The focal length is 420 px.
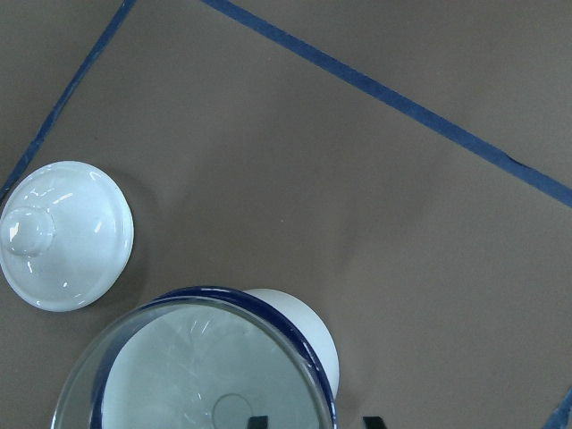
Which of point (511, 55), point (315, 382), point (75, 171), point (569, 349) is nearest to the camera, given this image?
point (315, 382)

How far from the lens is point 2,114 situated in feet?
1.097

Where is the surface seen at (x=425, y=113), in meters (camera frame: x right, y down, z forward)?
(0.089, -0.066, 0.266)

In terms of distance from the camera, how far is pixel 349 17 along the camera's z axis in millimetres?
284

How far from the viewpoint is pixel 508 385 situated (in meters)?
0.238

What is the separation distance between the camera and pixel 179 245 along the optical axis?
290mm

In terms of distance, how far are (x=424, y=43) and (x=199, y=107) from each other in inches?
6.26

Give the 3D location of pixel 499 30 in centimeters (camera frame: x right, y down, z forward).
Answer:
(13.5, -11.8, 26.3)

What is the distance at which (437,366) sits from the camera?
0.247 m

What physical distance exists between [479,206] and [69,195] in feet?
0.885

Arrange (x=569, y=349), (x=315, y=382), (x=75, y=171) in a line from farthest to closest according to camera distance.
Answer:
(x=75, y=171) > (x=569, y=349) > (x=315, y=382)

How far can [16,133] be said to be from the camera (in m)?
0.329

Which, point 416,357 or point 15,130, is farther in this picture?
point 15,130

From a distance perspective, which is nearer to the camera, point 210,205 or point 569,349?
point 569,349

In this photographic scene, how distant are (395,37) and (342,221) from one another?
5.03 inches

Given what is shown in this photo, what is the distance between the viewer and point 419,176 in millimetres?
262

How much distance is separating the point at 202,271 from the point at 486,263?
0.593ft

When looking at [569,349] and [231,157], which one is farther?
[231,157]

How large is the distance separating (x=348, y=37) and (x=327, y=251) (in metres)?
0.146

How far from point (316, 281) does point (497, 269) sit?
10.8 centimetres

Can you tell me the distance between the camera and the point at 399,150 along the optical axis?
26.6cm

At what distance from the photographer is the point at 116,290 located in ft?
0.970

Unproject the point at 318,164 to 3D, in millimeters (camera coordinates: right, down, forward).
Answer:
(21, -35, 276)
